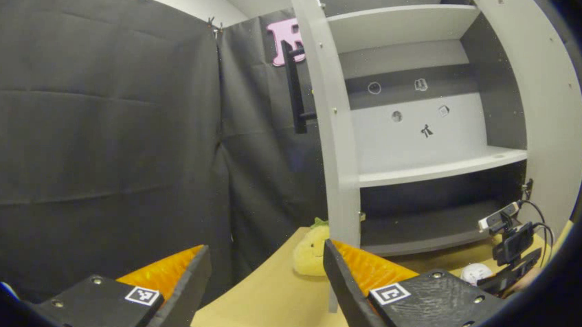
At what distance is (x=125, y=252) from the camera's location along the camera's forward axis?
2.168ft

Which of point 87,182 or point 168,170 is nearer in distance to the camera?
point 87,182

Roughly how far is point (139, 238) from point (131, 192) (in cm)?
23.2

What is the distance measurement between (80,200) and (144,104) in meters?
0.577

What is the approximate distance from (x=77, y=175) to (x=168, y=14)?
1.186 metres

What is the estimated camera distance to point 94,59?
552mm

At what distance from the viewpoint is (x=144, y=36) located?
77.6 cm

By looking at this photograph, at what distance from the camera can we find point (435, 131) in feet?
1.902

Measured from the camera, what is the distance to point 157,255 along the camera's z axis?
0.789 meters

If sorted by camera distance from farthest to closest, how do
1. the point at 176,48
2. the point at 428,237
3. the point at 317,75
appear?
1. the point at 176,48
2. the point at 428,237
3. the point at 317,75

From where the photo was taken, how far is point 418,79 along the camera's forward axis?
581 mm

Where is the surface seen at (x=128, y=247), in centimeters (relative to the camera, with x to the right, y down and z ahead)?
(-65.4, 43.6, 67.7)

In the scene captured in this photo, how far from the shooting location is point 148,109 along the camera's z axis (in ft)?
2.729

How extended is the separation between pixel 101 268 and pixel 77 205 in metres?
0.316

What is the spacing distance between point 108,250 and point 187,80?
102.6 cm

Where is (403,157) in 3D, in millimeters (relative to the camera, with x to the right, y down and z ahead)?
(362, -11, 645)

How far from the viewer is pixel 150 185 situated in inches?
32.22

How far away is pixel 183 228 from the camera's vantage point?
0.902 metres

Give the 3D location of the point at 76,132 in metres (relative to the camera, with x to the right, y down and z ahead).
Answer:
(-0.799, -0.099, 0.525)

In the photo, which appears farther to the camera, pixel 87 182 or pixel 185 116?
pixel 185 116

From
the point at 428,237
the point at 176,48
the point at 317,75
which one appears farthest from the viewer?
the point at 176,48

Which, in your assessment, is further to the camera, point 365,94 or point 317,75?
point 365,94

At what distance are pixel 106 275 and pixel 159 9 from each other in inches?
65.34
